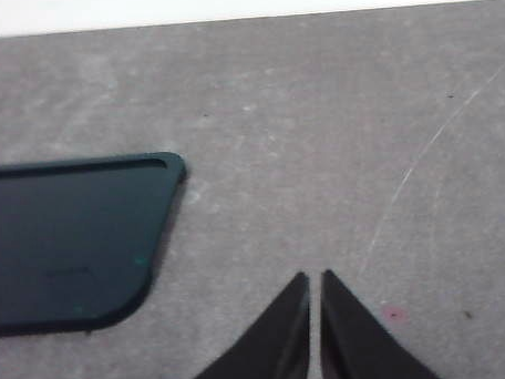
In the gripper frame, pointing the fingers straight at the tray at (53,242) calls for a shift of 16 centimeters left and 9 centimeters down.
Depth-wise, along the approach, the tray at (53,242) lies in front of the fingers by 17 centimeters.
